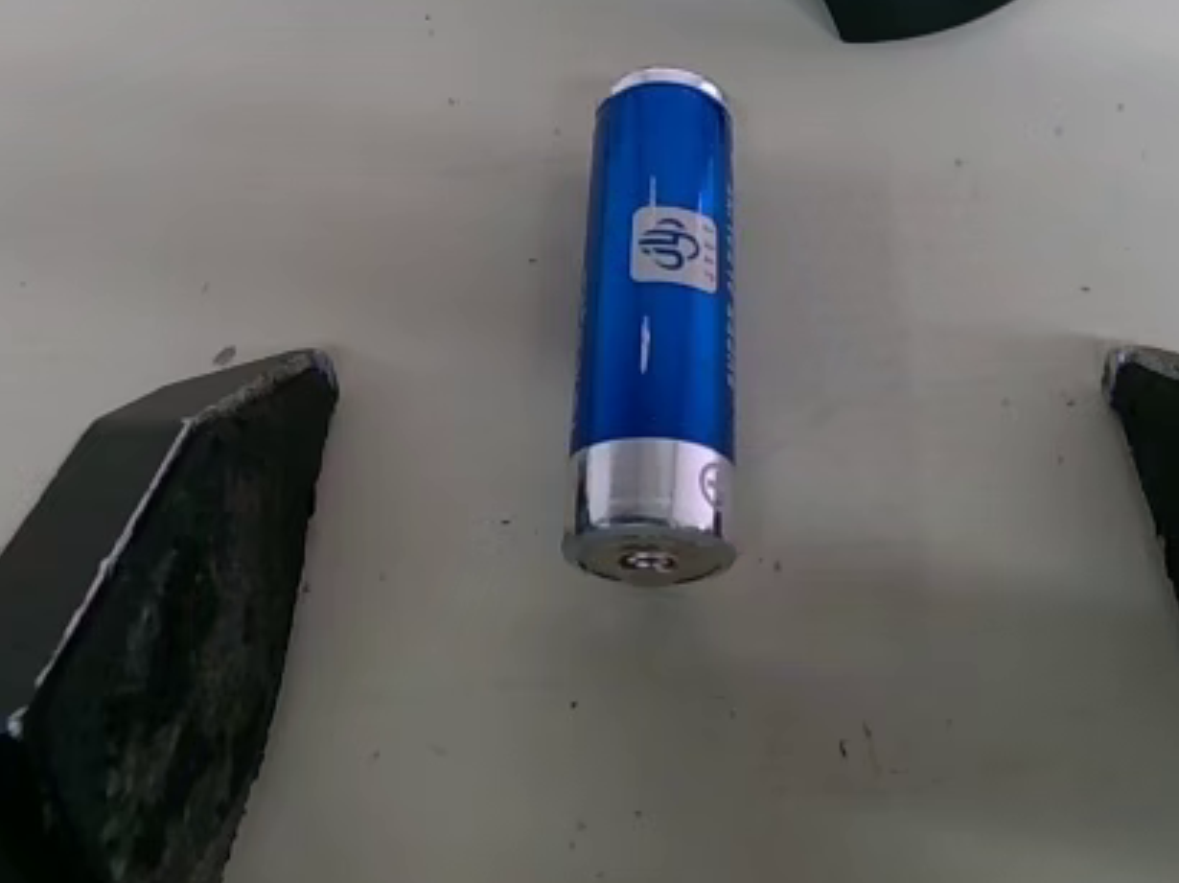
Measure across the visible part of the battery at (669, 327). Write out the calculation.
Real span ≈ 1.3 cm
Edge pixels: (582, 327), (731, 327)
Span in pixels = 731 − 582 = 149 px
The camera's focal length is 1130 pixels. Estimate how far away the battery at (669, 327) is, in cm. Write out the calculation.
Depth = focal length × real span / span in pixels = 1130 × 1.3 / 149 = 9.9 cm
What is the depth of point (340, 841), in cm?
8.5
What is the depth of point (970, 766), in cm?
8.8
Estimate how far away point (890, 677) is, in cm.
9.2
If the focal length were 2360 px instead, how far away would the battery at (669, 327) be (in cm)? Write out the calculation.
Depth = focal length × real span / span in pixels = 2360 × 1.3 / 149 = 20.6 cm
